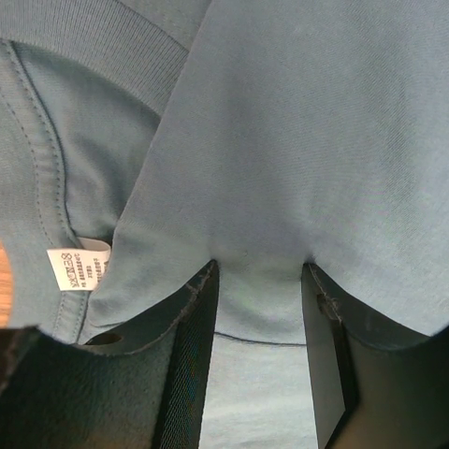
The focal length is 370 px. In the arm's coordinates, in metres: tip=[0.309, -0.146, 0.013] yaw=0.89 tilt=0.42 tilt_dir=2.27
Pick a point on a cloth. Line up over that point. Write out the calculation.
Cloth: at (374, 140)
Going straight down, the gripper lands at: (261, 265)
Error right in the image ~ 0.040 m
Error up in the image ~ 0.052 m
Image right, in the arm's axes = (cos(yaw), sin(yaw)) = (cos(0.89), sin(0.89)) = (0.629, 0.777)
Image up, in the arm's axes = (-sin(yaw), cos(yaw)) = (-0.777, 0.629)
Move = error right * image right + error up * image up = 0.040 * (0.629, 0.777) + 0.052 * (-0.777, 0.629) = (-0.015, 0.064) m
Goal = tip + move = (0.309, -0.146) + (-0.015, 0.064) = (0.294, -0.082) m
Length of the move = sqrt((-0.015)**2 + 0.064**2) = 0.066 m
Lined up already (within 0.02 m)? 0.066 >= 0.02, so no
